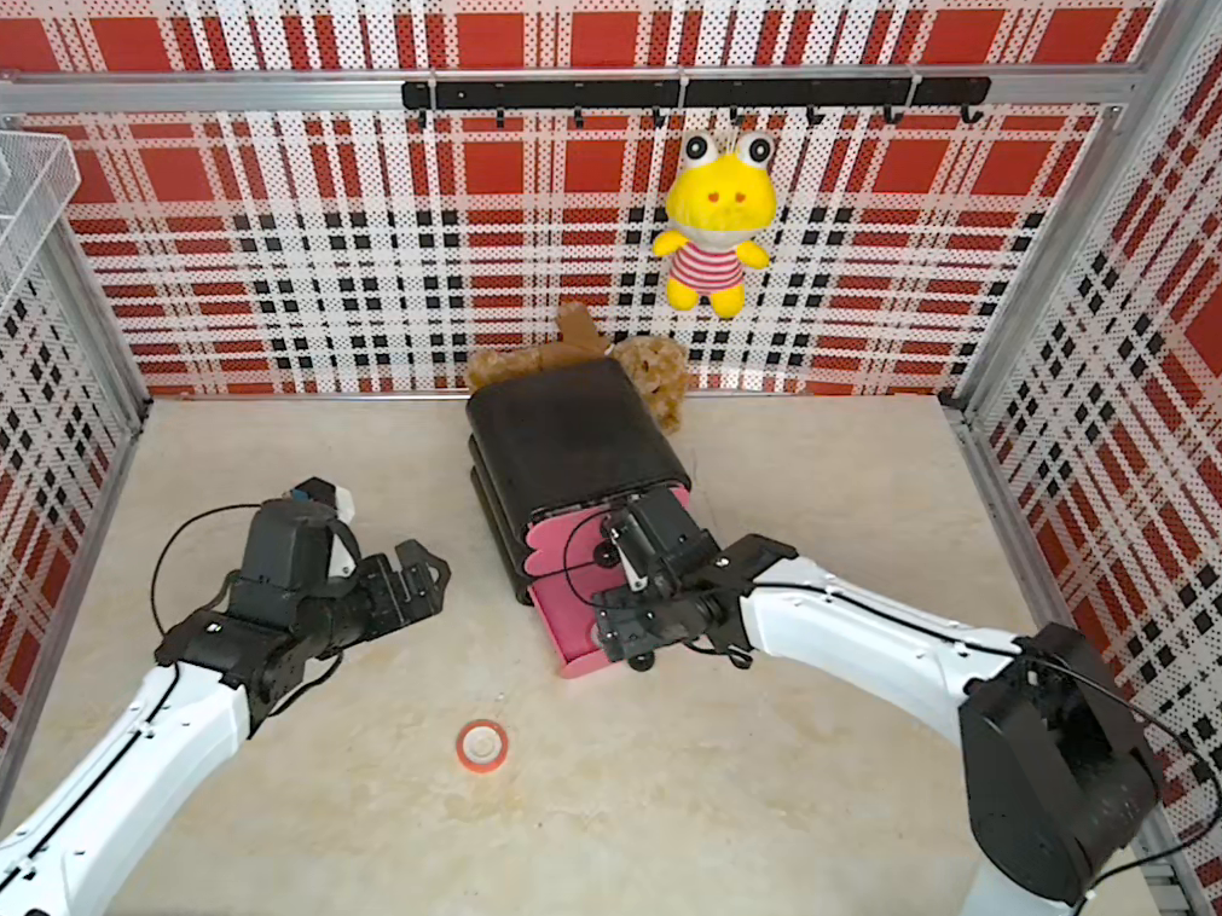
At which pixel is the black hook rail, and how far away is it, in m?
(890, 93), 0.908 m
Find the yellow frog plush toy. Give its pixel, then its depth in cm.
(719, 198), 93.5 cm
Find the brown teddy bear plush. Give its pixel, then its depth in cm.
(658, 367), 115.4 cm
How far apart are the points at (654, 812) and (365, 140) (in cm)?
78.1
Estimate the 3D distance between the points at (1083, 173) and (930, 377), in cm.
33.0
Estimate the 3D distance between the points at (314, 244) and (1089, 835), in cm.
97.0
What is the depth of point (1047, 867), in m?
0.479
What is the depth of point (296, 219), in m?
1.069
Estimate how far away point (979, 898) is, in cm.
58.0
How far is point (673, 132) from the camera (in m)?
0.983
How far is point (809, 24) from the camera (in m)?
0.886
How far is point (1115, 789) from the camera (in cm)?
48.6
